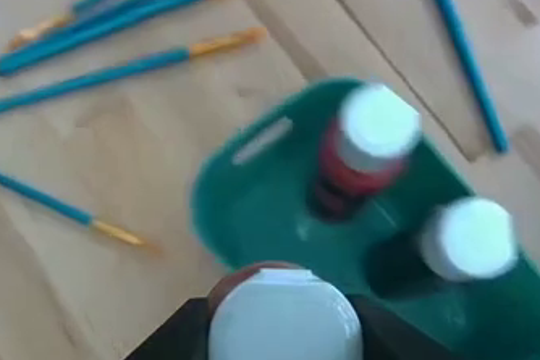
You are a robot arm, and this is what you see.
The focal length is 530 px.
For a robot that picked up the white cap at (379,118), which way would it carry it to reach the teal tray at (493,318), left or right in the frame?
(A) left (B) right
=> (B)
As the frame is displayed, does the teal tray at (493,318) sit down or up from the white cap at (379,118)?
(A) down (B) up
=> (A)
